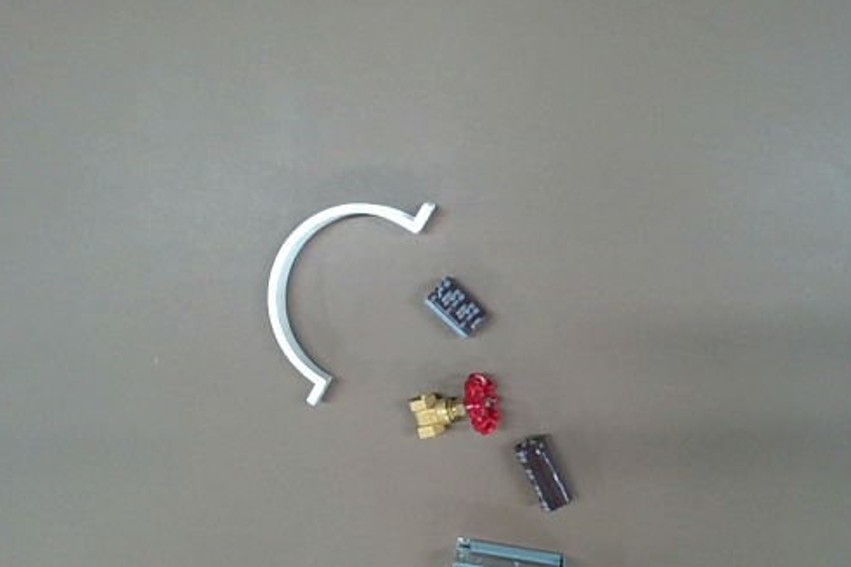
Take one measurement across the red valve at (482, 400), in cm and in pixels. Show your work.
Actual size ≈ 4.9 cm
Edges: (482, 375), (482, 434)
Size in pixels = 434 − 375 = 59 px
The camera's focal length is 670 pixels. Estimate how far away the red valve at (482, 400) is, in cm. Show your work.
Distance = focal length × actual size / size in pixels = 670 × 4.9 / 59 = 55.6 cm
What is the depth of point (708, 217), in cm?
55.5
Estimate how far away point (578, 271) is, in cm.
57.0
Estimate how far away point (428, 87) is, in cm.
55.3
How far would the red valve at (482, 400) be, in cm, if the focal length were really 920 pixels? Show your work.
Distance = focal length × actual size / size in pixels = 920 × 4.9 / 59 = 76.4 cm
